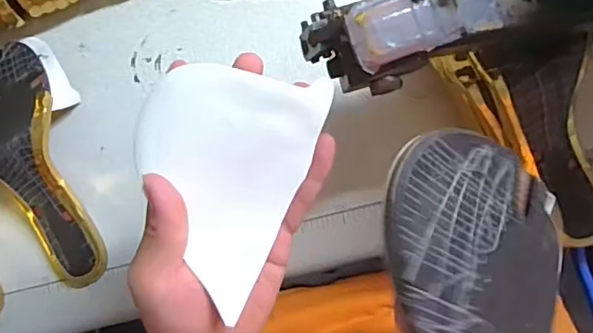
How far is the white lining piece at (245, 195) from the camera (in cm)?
28.5
